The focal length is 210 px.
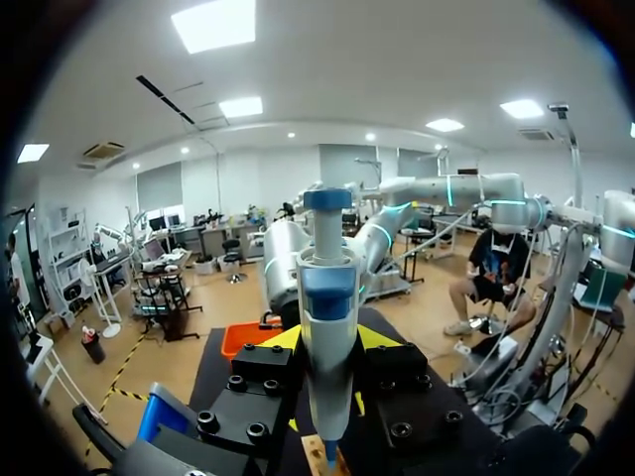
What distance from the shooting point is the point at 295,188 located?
5165 millimetres

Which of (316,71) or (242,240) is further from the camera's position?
(242,240)

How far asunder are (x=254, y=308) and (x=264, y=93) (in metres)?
2.769

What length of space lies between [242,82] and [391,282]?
2.973 m

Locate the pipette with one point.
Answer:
[328, 297]

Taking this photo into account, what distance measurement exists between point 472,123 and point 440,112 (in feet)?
2.986

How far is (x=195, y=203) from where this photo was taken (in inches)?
181.23

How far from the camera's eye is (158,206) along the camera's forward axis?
4.290m

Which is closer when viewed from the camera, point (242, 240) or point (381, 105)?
point (381, 105)

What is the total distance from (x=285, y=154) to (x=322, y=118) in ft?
5.918

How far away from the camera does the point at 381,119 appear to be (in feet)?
11.364

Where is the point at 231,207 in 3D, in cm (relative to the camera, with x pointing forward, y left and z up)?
(479.8, 237.7, 100.3)

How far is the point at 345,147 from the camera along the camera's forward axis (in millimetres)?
5324

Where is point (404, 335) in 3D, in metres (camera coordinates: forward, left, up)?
(1.704, -0.696, -0.794)

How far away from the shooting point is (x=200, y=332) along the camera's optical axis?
5.805ft

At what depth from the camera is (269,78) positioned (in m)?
1.781

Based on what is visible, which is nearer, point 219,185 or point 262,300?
point 262,300

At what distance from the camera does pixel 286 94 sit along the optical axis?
7.539 feet
